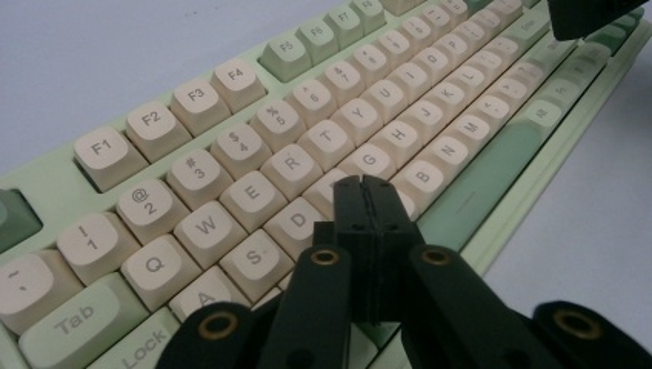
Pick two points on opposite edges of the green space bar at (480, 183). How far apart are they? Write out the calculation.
True size ≈ 1.8 cm
Opposite edges: (464, 169), (498, 200)
Apparent size = √((498 − 464)² + (200 − 169)²) = 46 px
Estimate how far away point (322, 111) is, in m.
0.14
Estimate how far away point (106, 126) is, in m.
0.12
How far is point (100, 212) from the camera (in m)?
0.10
